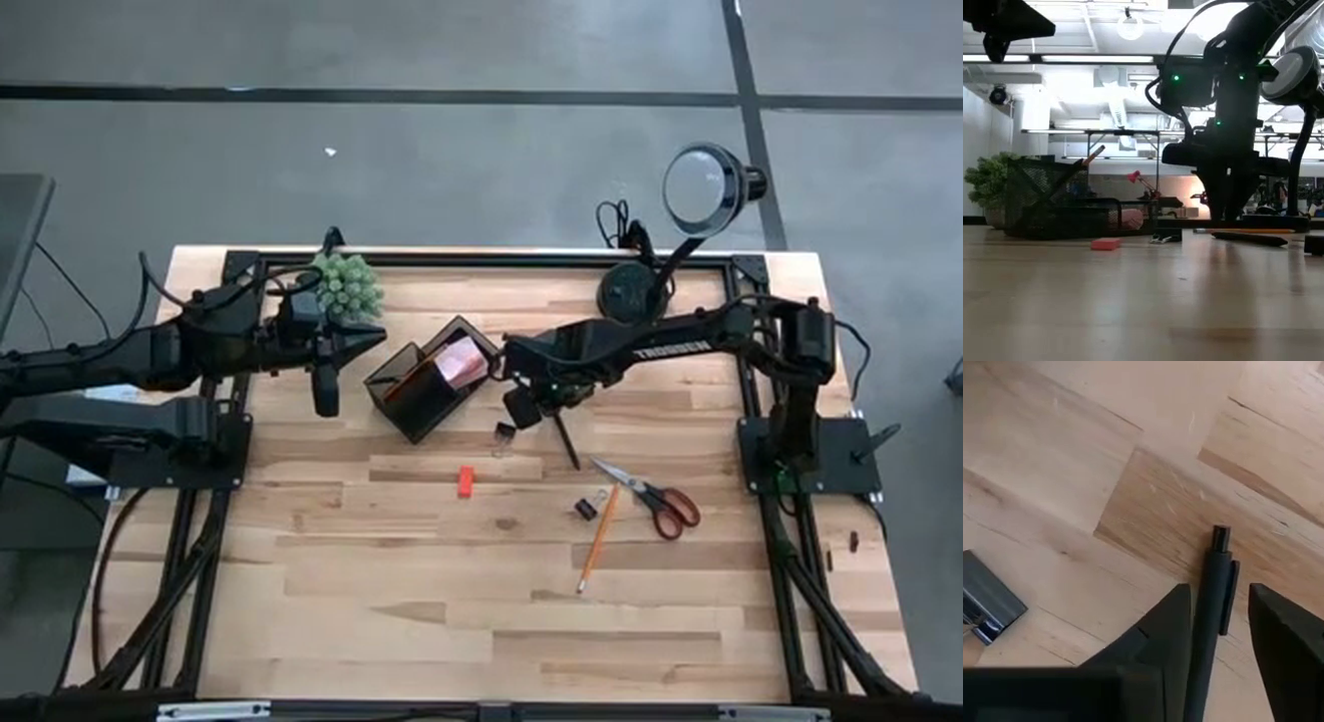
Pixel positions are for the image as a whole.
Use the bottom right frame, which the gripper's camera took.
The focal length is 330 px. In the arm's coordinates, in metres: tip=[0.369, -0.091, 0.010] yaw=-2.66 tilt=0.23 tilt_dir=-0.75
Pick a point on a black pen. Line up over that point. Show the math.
Black pen: at (1215, 589)
Where the gripper would land: (1224, 584)
Offset right in the picture ≈ -0.003 m
Offset up in the picture ≈ -0.002 m
Picture right, in the arm's axes = (cos(yaw), sin(yaw)) = (cos(-2.66), sin(-2.66)) = (-0.886, -0.463)
Picture up, in the arm's axes = (-sin(yaw), cos(yaw)) = (0.463, -0.886)
Move = offset right × picture right + offset up × picture up = -0.003 × (-0.886, -0.463) + (-0.002) × (0.463, -0.886) = (0.002, 0.003) m
Target = tip + move = (0.369, -0.091) + (0.002, 0.003) = (0.371, -0.088) m
Distance to move = √(0.002² + 0.003²) = 0.004 m
Lined up before moving (within 0.02 m)? 0.004 < 0.02, so yes
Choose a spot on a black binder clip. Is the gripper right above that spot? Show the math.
Black binder clip: at (967, 608)
Where the gripper would land: (1224, 584)
Offset right in the picture ≈ -0.095 m
Offset up in the picture ≈ -0.009 m
Picture right, in the arm's axes = (cos(yaw), sin(yaw)) = (cos(-2.66), sin(-2.66)) = (-0.886, -0.463)
Picture up, in the arm's axes = (-sin(yaw), cos(yaw)) = (0.463, -0.886)
Move = offset right × picture right + offset up × picture up = -0.095 × (-0.886, -0.463) + (-0.009) × (0.463, -0.886) = (0.080, 0.052) m
Target = tip + move = (0.369, -0.091) + (0.080, 0.052) = (0.449, -0.039) m
Distance to move = √(0.080² + 0.052²) = 0.095 m
Lined up (within 0.02 m)? 0.095 ≥ 0.02, so no
